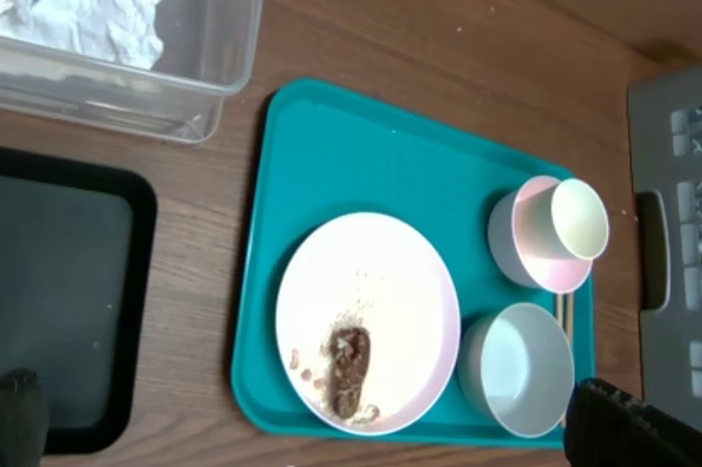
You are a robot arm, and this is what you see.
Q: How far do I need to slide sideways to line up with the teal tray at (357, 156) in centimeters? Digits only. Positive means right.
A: +4.6
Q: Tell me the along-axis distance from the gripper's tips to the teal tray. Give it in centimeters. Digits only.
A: 41.6
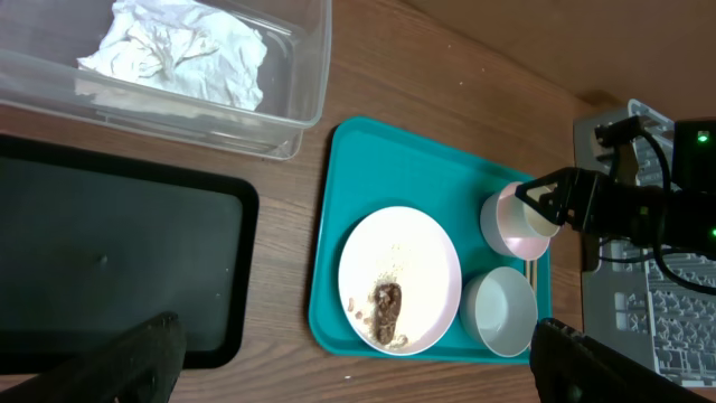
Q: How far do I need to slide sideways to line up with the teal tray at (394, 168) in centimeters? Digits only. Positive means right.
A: +4.9
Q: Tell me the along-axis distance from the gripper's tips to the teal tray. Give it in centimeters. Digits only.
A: 41.6
